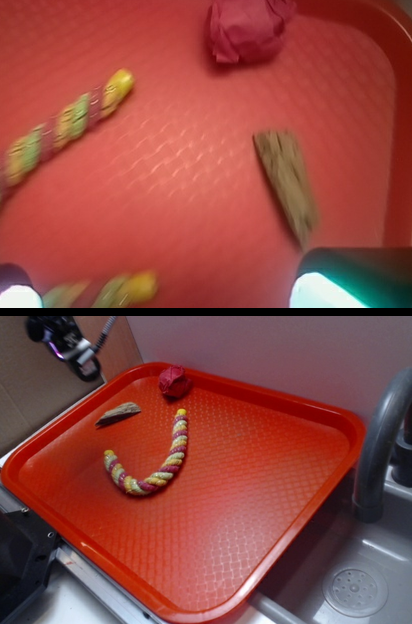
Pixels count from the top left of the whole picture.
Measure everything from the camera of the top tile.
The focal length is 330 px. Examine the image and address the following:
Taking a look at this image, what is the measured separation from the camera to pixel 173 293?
0.178 metres

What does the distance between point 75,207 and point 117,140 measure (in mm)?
45

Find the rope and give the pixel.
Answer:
[38, 146]

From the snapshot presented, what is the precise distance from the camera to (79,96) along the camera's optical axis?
0.174m

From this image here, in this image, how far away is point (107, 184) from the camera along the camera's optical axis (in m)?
0.181

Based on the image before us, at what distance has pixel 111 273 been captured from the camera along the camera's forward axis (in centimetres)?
17.4

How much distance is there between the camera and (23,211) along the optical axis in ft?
0.564

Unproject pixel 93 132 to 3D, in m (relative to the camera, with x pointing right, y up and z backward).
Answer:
(-0.064, 0.012, -0.184)

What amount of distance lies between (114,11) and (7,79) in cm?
7.7

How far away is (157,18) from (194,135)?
7.7 centimetres

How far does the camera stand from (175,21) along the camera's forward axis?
0.203 m

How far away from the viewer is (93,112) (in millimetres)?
173

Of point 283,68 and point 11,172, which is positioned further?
point 283,68

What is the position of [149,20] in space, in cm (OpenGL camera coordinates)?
(-3.4, 8.2, -20.1)

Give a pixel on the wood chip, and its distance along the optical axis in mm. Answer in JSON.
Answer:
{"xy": [288, 182], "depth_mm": 185}

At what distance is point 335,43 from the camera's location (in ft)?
0.707

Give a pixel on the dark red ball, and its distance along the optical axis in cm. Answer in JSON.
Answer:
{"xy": [251, 16], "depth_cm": 17.4}

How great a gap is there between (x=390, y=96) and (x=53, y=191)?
0.689 ft
